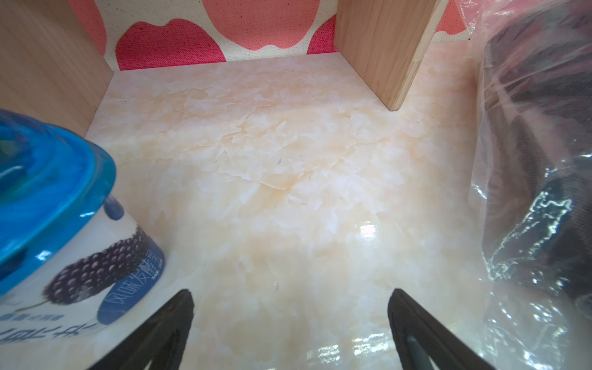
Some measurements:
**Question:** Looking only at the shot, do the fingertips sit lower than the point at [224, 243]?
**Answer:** Yes.

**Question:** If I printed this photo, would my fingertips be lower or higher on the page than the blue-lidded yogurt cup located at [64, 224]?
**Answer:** Lower.

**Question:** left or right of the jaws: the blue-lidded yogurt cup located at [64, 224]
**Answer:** Left.

